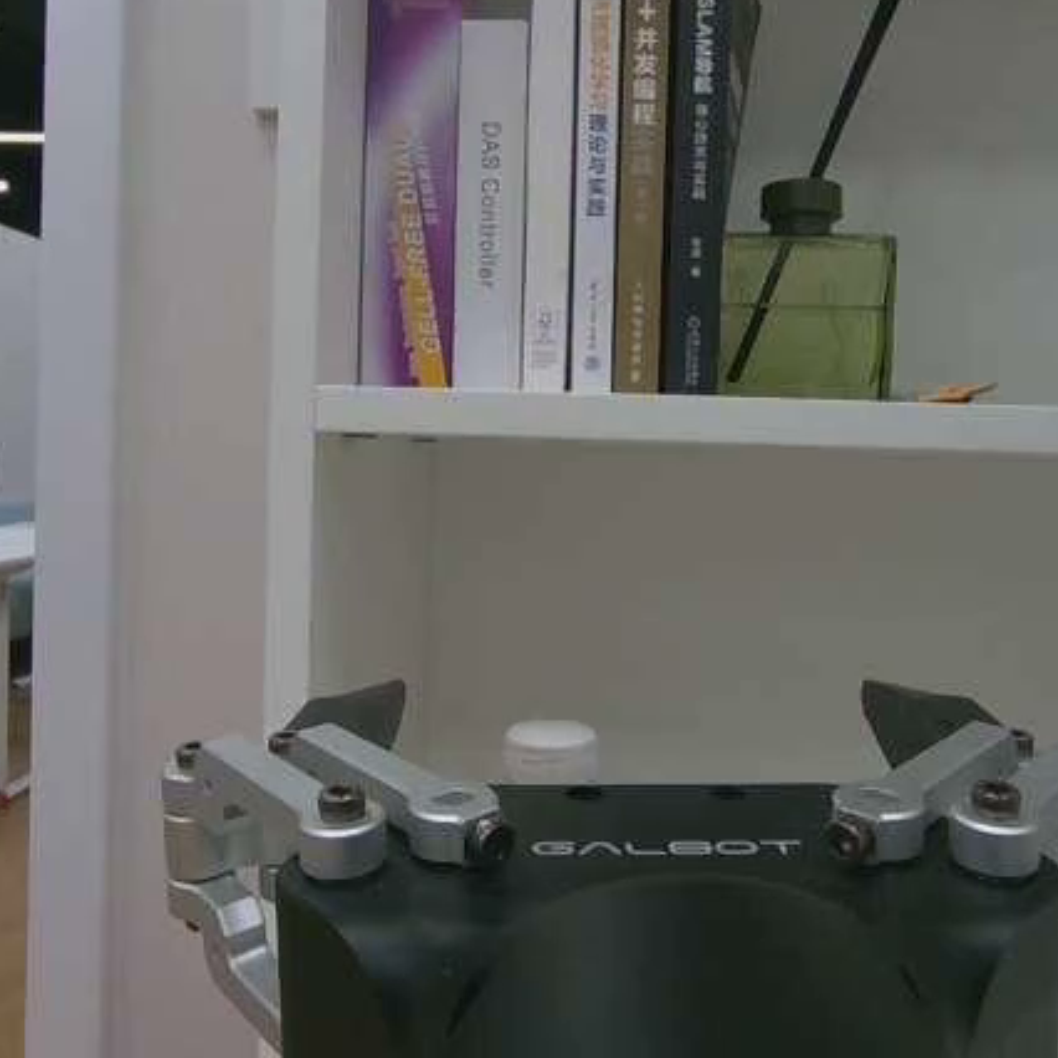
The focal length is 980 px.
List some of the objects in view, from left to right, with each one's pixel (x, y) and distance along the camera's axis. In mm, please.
white book: [492, 68], 431 mm
white bottle cap: [537, 751], 399 mm
green glass diffuser bottle: [808, 309], 483 mm

